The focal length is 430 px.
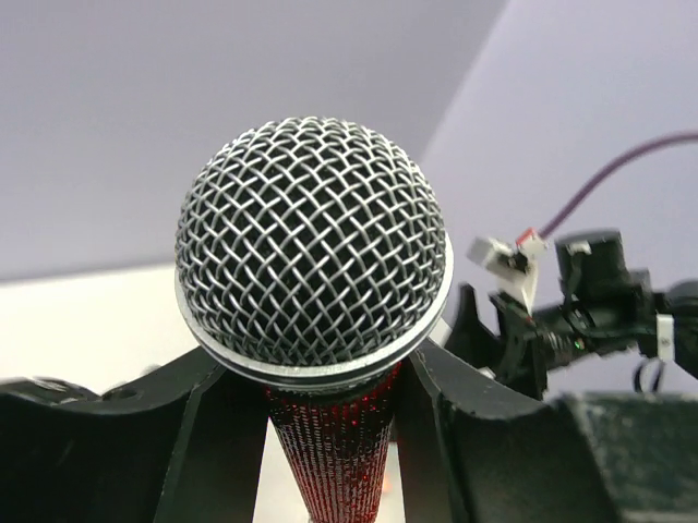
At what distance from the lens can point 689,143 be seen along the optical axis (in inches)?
24.81

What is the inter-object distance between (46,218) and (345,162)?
66.7 centimetres

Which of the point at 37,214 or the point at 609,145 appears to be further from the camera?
the point at 609,145

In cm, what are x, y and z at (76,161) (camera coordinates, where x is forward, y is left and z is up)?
(56.5, 36.0, 13.9)

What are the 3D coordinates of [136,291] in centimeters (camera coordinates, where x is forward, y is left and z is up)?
(71.1, 35.0, -4.2)

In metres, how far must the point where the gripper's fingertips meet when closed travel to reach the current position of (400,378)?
0.045

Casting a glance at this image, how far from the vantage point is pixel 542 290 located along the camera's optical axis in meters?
0.827

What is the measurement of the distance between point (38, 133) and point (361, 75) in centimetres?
47.9

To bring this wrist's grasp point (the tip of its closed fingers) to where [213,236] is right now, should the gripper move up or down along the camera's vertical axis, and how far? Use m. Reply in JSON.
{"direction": "up", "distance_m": 0.023}

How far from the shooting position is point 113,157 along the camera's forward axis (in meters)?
0.589

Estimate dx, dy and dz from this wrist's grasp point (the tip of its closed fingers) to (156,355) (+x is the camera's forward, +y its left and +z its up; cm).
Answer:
(48.9, 27.9, -11.7)

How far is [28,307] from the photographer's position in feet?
2.021

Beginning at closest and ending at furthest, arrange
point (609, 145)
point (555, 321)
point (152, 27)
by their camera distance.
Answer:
point (555, 321) < point (152, 27) < point (609, 145)

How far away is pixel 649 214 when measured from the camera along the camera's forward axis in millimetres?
681

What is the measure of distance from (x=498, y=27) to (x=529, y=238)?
2.085 feet

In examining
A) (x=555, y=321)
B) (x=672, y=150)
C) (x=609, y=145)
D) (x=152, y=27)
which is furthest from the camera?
(x=609, y=145)

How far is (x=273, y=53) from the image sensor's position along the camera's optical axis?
611 millimetres

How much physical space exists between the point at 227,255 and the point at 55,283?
2.381 ft

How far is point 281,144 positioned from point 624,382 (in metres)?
0.850

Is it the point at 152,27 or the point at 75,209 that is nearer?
the point at 152,27

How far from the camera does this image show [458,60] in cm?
82.7

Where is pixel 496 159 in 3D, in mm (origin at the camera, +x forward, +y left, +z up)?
(860, -302, 215)

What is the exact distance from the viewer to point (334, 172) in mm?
82

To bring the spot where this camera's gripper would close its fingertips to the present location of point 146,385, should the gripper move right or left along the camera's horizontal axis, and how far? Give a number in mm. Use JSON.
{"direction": "left", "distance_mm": 35}

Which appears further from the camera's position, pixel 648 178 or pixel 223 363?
pixel 648 178

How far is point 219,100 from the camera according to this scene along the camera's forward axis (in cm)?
61.6

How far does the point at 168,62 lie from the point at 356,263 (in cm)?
57.8
